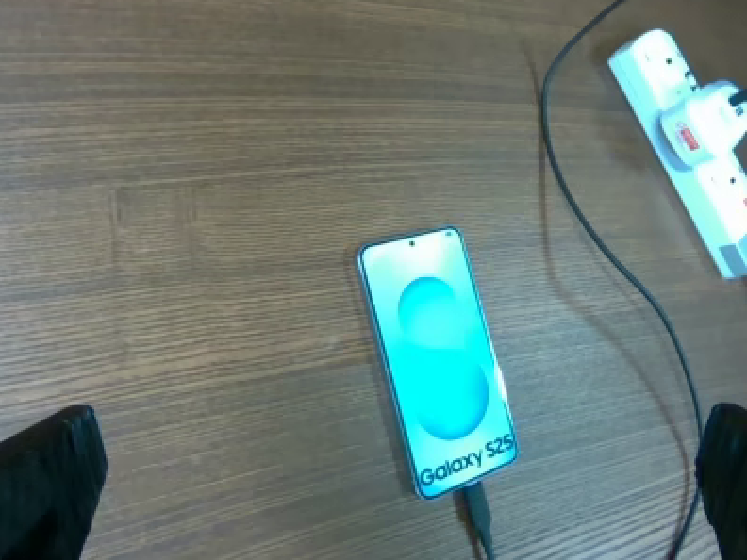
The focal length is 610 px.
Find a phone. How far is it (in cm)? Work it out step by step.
Location: (417, 283)
Edges: (407, 236), (472, 482)
Size in the image = sqrt((472 - 407)^2 + (482 - 236)^2) = 254 px
Real size: about 14.6 cm
Distance = focal length * real size / size in the image = 610 * 14.6 / 254 = 35.1 cm
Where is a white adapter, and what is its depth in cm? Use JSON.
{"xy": [695, 127], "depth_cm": 43.9}
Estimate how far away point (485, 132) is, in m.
0.41
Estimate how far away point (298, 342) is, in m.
0.33
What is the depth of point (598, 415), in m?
0.41
